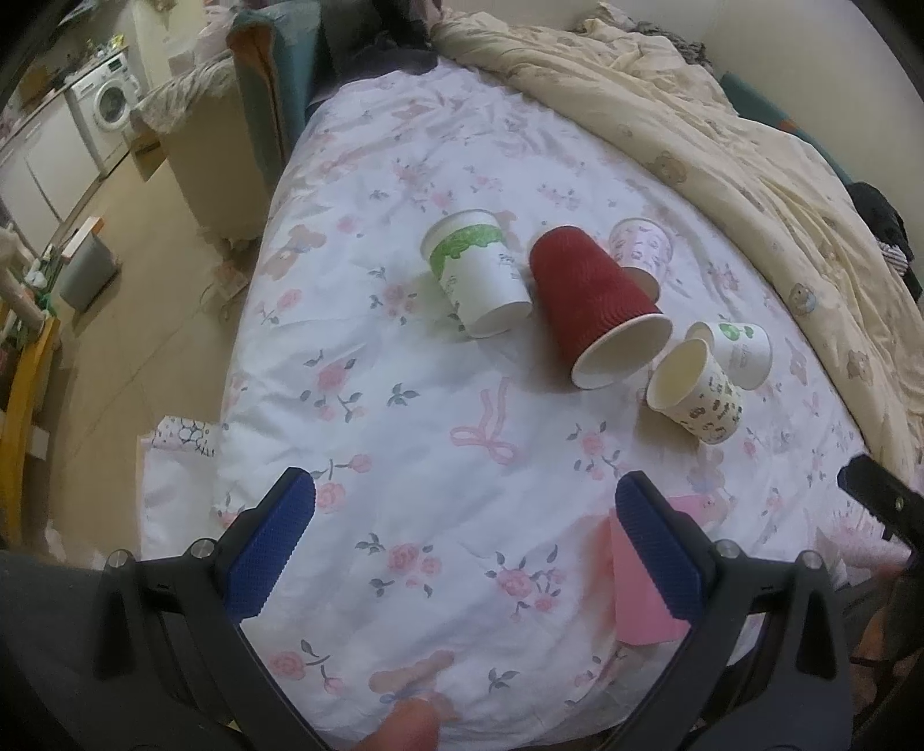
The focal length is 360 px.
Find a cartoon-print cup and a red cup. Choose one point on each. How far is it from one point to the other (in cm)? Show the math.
Cartoon-print cup: at (466, 254), depth ≈ 24.3 cm
Red cup: at (607, 330), depth ≈ 21.4 cm
Gap in the image plane ≈ 10.6 cm
Depth gap = 24.3 - 21.4 = 2.9 cm
Total distance = √(gap in the image plane² + depth gap²) = √(10.6² + 2.9²) = 11.0 cm
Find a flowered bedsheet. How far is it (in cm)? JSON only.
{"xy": [450, 569], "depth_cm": 19.2}
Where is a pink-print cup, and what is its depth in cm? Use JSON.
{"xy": [640, 246], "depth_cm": 28.0}
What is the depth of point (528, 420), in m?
0.253
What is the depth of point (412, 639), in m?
0.163
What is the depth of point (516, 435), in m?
0.246
